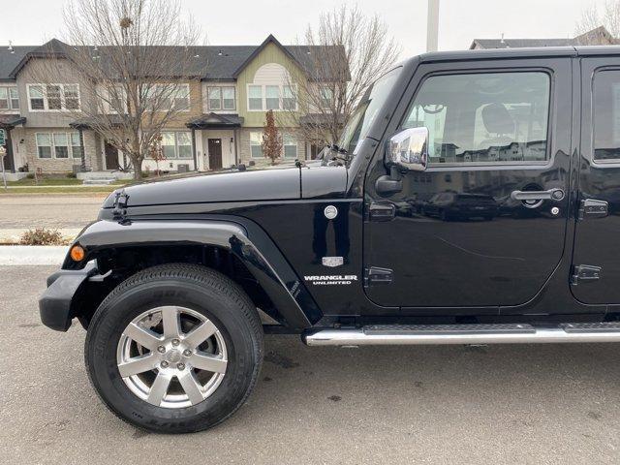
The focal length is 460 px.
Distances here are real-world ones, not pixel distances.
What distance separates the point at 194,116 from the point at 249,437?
1079 inches

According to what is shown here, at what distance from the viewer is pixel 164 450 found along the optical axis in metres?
2.42

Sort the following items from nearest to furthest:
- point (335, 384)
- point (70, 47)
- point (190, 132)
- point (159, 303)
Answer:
point (159, 303) → point (335, 384) → point (70, 47) → point (190, 132)

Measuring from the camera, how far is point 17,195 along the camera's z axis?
17.8 metres

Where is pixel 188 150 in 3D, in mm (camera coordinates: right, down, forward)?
(-7541, -5078, 28609)

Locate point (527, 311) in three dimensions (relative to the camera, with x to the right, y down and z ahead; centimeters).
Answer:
(126, 46, 268)

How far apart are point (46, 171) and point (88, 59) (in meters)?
18.2

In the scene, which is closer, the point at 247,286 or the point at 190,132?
the point at 247,286

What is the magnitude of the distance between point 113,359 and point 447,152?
2164 mm

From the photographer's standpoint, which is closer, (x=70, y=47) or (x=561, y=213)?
(x=561, y=213)

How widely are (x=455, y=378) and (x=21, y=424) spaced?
2707mm

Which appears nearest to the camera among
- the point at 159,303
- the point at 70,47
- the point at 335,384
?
the point at 159,303

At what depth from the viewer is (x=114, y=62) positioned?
13.8 meters

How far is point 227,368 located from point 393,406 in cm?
106

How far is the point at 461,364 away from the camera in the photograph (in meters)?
3.35

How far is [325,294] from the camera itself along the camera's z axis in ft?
8.73

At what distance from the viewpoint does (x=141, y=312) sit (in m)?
2.50

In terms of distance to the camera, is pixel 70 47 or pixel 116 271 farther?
pixel 70 47

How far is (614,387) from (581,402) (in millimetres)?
368

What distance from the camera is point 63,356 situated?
352 centimetres

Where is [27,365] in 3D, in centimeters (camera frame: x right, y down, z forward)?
(-207, 98, 338)

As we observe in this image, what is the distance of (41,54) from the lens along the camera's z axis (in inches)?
708

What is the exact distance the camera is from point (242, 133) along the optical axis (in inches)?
1128
